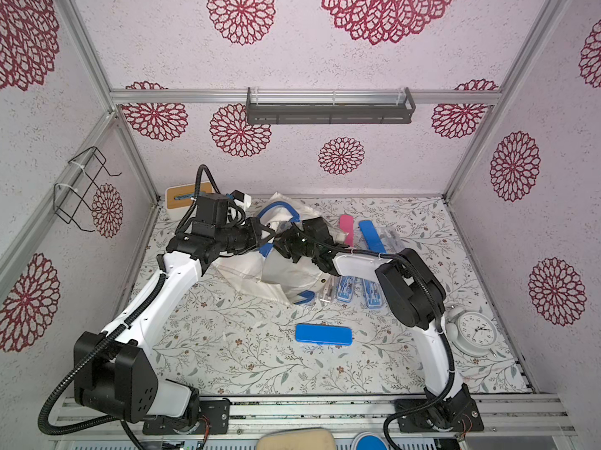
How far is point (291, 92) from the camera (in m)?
0.94
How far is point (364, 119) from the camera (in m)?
0.91
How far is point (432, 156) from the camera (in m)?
1.15
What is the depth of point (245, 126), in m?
1.05
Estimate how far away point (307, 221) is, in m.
0.84
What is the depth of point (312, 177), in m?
1.23
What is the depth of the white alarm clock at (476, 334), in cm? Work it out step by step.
Edges: (473, 356), (480, 313)
Actual size ≈ 12.1 cm
Size in the image = √((480 − 473)² + (356 − 313)²) = 44 px
Focal length ≈ 310 px
Depth = focal length × actual size / size in the image = 310 × 12.1 / 44 = 85.2 cm
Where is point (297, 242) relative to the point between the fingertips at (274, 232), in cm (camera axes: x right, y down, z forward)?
6.1, 3.1, 9.9
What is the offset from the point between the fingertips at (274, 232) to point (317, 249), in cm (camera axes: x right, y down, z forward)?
11.3, 4.5, 2.2
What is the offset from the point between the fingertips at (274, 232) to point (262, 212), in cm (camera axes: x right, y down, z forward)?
-4.0, -5.5, 10.4
